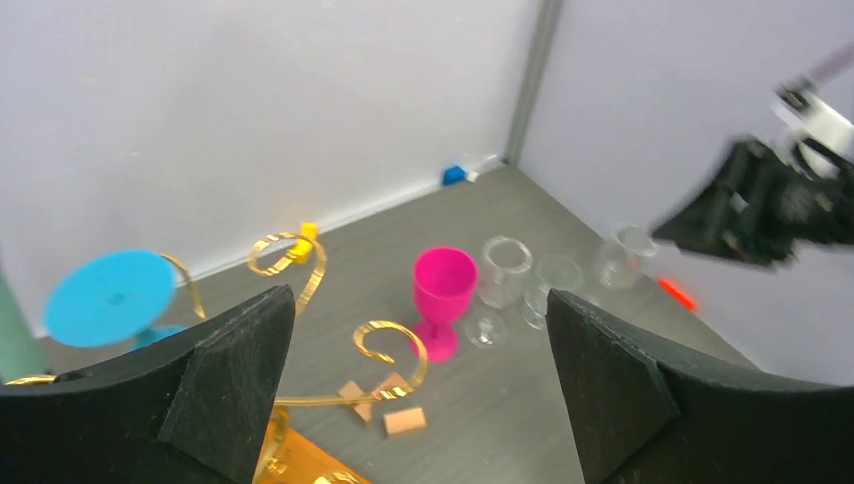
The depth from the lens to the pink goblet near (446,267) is 0.585 meters.
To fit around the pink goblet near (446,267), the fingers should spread 0.069 meters.
